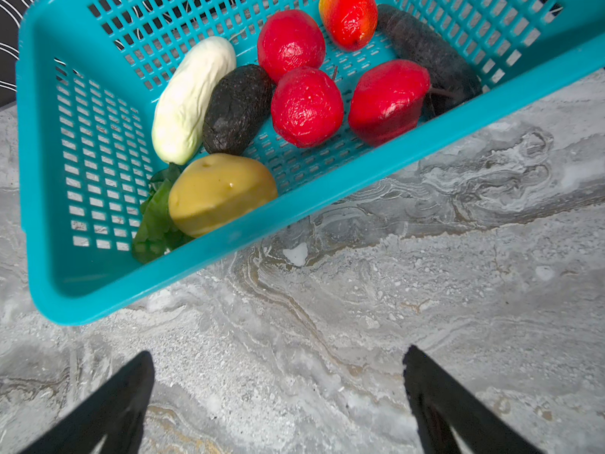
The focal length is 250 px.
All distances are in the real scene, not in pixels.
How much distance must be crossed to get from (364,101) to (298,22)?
9.1 centimetres

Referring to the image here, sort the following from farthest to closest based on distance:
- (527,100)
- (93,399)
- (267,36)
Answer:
(267,36) > (527,100) > (93,399)

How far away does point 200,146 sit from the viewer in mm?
236

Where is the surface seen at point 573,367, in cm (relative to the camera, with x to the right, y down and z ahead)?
(17.4, 8.5, 18.3)

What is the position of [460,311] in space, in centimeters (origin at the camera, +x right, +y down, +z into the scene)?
(11.3, 5.7, 19.7)

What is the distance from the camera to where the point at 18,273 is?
241 millimetres

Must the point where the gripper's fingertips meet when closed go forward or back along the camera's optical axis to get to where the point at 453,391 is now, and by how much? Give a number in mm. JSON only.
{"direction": "back", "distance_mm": 17}

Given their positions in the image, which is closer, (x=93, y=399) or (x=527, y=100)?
(x=93, y=399)

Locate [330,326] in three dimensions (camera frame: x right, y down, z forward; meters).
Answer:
(0.020, 0.072, 0.202)

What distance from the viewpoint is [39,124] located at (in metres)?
0.152

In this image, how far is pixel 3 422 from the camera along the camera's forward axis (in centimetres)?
20.4

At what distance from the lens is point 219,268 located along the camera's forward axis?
0.728 ft

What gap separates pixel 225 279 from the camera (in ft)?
0.719

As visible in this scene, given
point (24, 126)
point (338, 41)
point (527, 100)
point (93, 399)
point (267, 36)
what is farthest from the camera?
point (338, 41)

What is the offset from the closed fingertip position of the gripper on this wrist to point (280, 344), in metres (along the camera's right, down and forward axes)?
(-0.009, 0.039, 0.107)

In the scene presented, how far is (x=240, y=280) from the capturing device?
0.218m

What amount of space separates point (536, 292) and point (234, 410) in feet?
0.768

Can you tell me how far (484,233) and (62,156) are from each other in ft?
1.022

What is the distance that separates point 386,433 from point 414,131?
0.600 ft

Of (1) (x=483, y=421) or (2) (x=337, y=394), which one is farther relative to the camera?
(2) (x=337, y=394)

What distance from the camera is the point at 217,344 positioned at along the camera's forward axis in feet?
0.674

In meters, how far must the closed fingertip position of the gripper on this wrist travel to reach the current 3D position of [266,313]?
0.117

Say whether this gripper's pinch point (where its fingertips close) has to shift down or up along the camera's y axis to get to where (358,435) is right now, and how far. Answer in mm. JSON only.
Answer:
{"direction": "down", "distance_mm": 86}

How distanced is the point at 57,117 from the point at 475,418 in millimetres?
271

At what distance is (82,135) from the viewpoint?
0.179 m

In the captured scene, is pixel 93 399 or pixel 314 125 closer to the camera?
pixel 93 399

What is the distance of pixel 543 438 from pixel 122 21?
0.432 m
